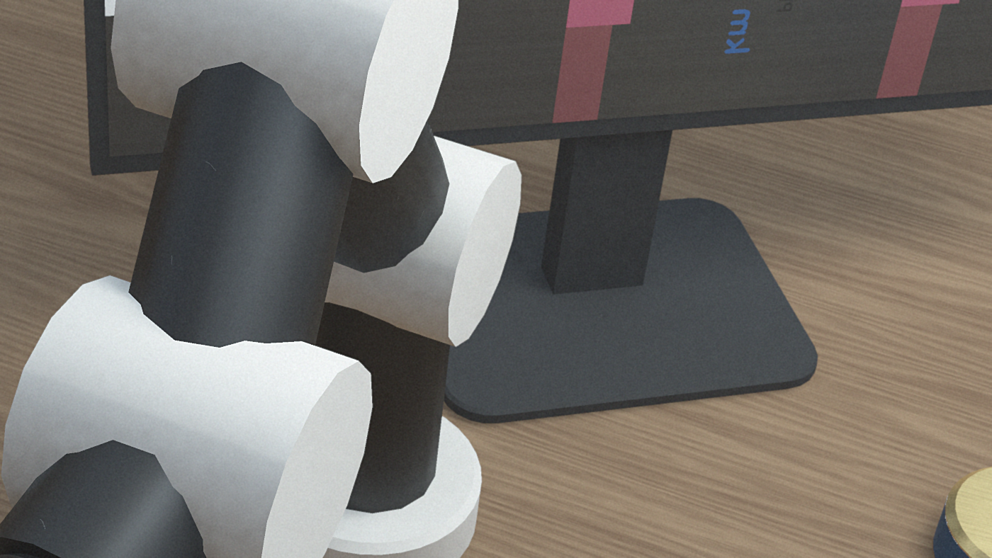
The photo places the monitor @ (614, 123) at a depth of 1.04 m.
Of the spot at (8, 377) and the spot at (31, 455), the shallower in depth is the spot at (31, 455).
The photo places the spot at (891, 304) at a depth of 1.16 m.
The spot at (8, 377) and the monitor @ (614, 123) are 0.35 m apart.
